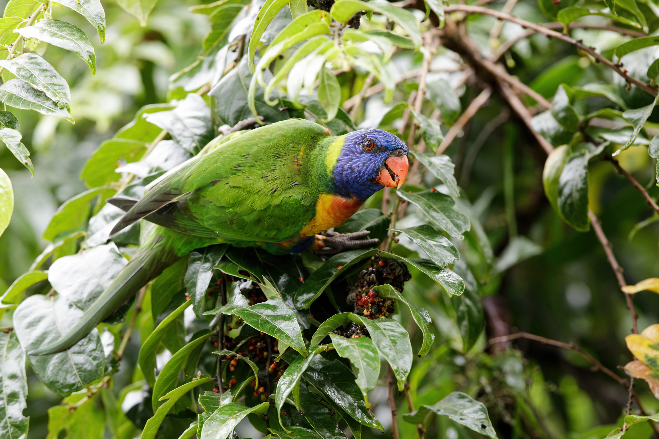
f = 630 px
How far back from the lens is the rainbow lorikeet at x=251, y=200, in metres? From the lens, the rainbow lorikeet at x=251, y=200 is about 0.382 m away.
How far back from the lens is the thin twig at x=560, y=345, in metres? From the lens, the thin twig at x=560, y=345 is about 0.441 m away.
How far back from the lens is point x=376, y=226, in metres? From the lens, point x=376, y=226 is about 0.386 m away.
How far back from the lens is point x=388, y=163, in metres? From the lens, point x=388, y=163 is about 0.389 m away.
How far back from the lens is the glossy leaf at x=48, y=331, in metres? From the lens, the glossy leaf at x=48, y=331 is about 0.377 m away.
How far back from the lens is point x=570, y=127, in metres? From the lens, point x=570, y=127 is about 0.427 m away.
